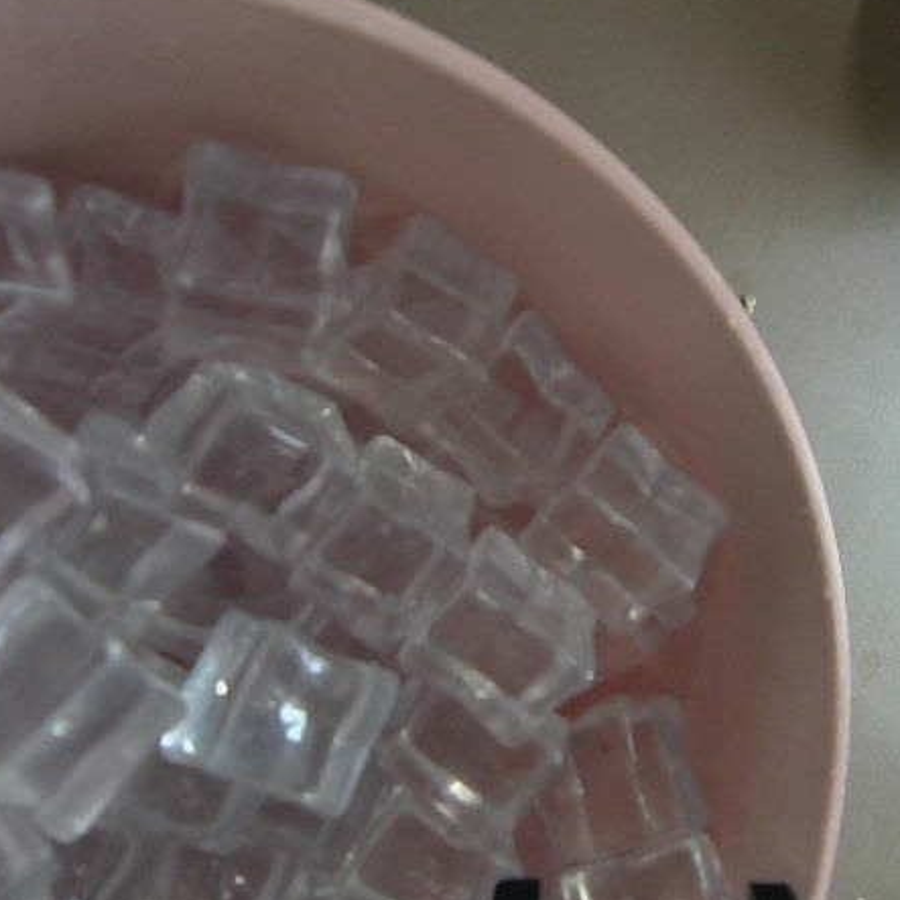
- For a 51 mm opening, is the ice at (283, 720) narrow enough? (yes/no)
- yes
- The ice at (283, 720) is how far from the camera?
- around 14.1 cm
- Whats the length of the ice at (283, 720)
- around 3.1 cm
